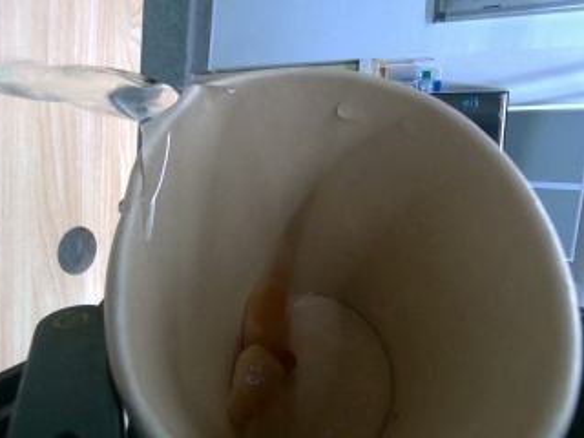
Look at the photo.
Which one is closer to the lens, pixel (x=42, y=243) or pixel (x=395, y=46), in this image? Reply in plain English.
Between pixel (x=42, y=243) and pixel (x=395, y=46), the one more in the foreground is pixel (x=42, y=243).

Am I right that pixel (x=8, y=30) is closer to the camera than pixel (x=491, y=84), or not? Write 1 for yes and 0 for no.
1

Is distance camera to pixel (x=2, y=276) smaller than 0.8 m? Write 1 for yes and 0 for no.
1

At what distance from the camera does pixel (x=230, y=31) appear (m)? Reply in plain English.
Measured from the camera, pixel (x=230, y=31) is 1.527 m away.

